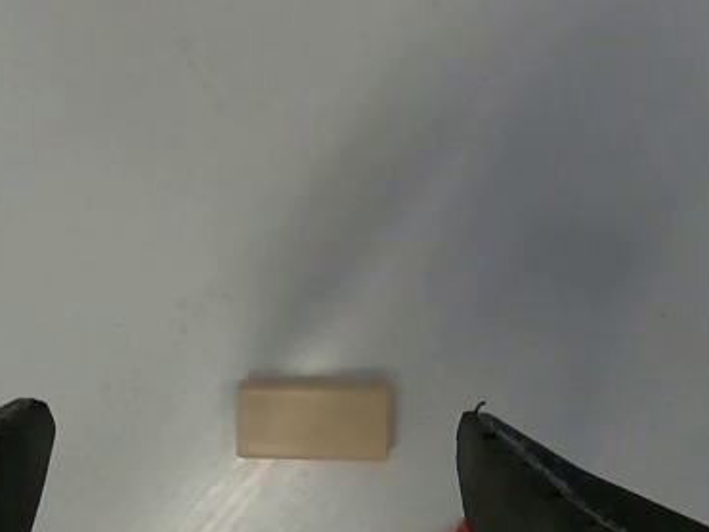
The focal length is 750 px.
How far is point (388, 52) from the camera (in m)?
0.288
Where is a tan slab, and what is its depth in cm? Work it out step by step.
Pixel: (289, 418)
Edge pixels: (237, 417), (390, 420)
Apparent size = sqrt((390 - 237)**2 + (420 - 417)**2) = 153 px
True size ~ 5.8 cm
Depth = focal length * true size / apparent size = 750 * 5.8 / 153 = 28.4 cm
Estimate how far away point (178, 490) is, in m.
0.312
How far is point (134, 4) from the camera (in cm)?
30.2
